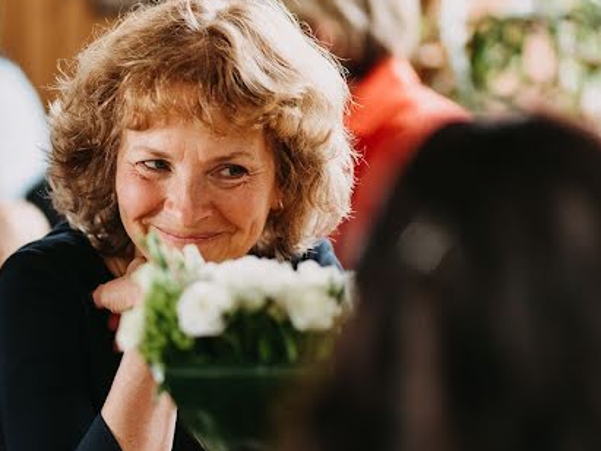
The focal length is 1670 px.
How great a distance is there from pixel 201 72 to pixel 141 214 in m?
0.20

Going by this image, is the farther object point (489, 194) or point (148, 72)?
point (148, 72)

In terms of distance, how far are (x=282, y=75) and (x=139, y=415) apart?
555 millimetres

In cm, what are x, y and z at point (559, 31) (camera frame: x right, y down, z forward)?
(67, -51, 443)

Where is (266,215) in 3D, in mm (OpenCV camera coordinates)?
(-45, -13, 2249)

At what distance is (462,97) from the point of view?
4569 mm

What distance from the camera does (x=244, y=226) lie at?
2.16 m

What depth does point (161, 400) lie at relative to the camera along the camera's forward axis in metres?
1.86

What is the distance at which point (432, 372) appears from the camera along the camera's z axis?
0.98m

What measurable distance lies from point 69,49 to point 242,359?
5100 mm

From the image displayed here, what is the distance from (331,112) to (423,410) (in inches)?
51.0

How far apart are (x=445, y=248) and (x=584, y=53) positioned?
3.54 meters

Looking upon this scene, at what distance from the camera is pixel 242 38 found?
2156 mm

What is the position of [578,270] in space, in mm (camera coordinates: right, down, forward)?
(160, 26, 973)

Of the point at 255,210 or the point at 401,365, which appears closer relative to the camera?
the point at 401,365

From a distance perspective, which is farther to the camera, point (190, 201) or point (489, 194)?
point (190, 201)

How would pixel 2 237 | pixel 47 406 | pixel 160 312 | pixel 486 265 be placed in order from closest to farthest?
pixel 486 265
pixel 160 312
pixel 47 406
pixel 2 237

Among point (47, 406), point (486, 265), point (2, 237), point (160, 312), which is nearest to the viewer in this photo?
point (486, 265)

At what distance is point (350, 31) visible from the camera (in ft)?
12.7

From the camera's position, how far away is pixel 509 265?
3.18ft

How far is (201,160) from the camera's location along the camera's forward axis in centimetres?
212

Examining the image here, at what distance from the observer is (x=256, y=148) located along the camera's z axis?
2.17 meters

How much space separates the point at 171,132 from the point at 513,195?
3.87 ft
